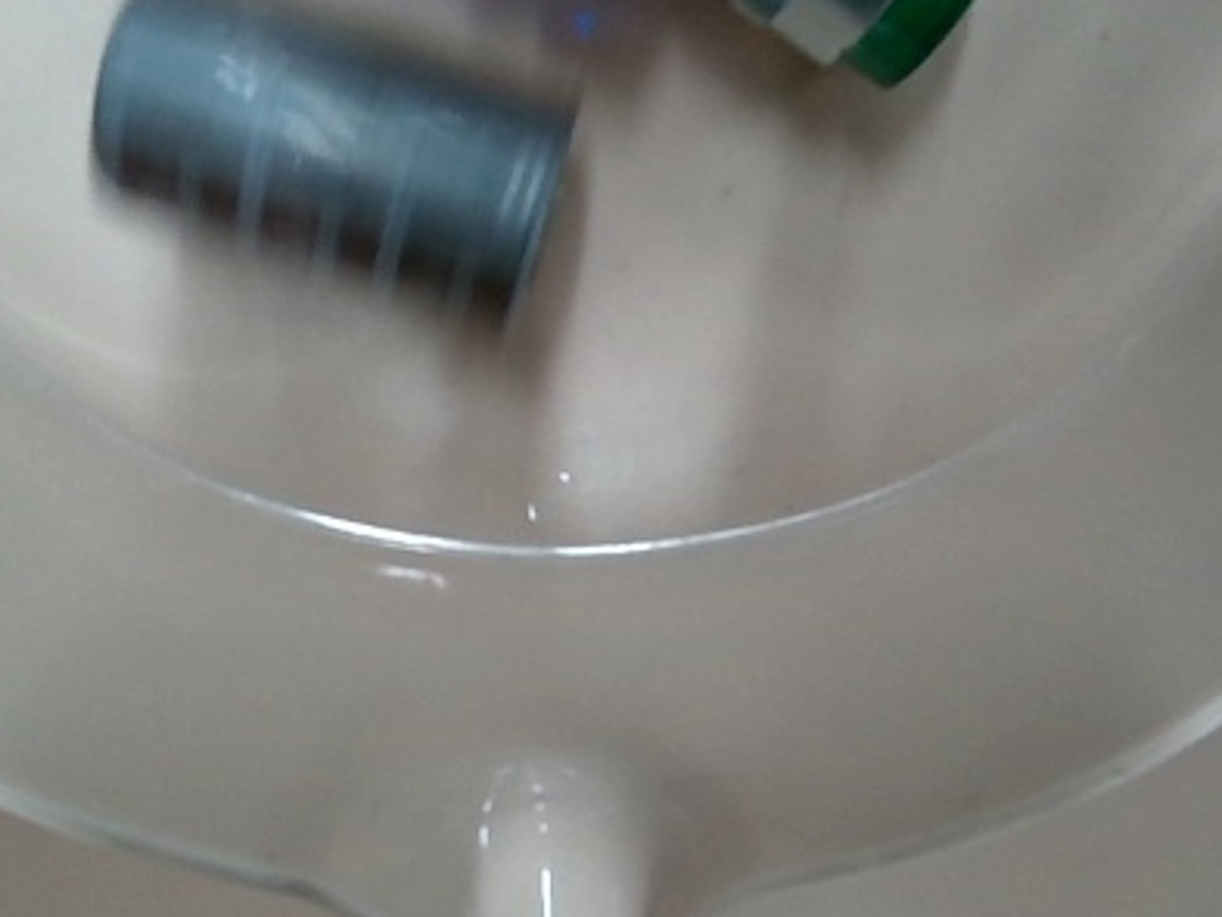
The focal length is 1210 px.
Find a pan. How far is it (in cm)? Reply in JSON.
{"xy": [545, 629], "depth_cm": 16.6}
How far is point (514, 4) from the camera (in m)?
0.149
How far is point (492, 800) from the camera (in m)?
0.145
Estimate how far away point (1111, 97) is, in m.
0.152
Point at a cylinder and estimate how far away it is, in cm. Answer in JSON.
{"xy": [334, 141], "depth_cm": 15.1}
